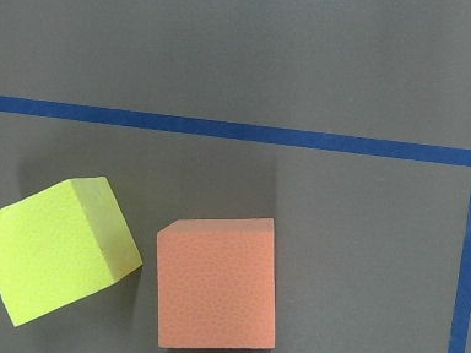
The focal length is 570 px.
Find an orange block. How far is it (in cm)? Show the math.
Pixel: (216, 264)
Opposite edges: (158, 283), (274, 283)
Size in pixels = 274 - 158 = 116 px
True size ≈ 6.0 cm
Distance = focal length * true size / size in pixels = 570 * 6.0 / 116 = 29.5 cm
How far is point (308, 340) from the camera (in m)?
0.35
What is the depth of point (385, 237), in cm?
34.4
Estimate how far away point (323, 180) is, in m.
0.34
